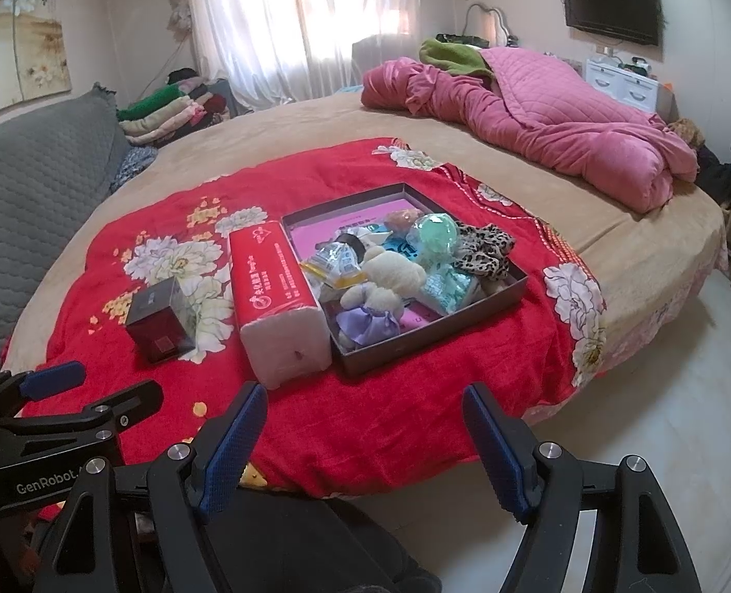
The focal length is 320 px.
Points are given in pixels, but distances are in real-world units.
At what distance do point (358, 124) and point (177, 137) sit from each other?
1296 millimetres

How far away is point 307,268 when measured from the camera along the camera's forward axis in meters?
0.305

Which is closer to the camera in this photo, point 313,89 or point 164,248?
point 164,248

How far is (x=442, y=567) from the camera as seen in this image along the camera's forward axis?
500 mm

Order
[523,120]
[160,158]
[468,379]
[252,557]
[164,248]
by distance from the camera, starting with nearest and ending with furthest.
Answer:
[252,557], [468,379], [164,248], [523,120], [160,158]

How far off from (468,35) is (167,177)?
3.323 metres

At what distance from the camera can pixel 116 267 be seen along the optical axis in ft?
1.727

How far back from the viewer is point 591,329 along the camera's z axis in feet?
1.081

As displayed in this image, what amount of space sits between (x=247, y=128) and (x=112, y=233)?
0.922 meters

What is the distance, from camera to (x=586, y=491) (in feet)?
0.193

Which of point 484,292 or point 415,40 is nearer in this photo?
point 484,292

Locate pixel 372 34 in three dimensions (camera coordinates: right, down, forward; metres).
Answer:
(0.059, -2.451, 2.245)

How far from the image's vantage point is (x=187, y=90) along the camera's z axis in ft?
5.521

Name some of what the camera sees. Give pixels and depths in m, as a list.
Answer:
- tissue pack (276,299): 0.266 m
- blanket (426,413): 0.273 m
- plush toy (387,284): 0.291 m
- bed (297,139): 0.956 m
- open tray (513,282): 0.349 m
- small box (160,323): 0.324 m

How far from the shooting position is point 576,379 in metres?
0.336

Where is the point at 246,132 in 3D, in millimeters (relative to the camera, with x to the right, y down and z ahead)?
(-528, -728, 1212)

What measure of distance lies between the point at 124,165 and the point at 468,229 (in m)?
1.735

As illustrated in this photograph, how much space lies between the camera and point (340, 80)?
96.87 inches
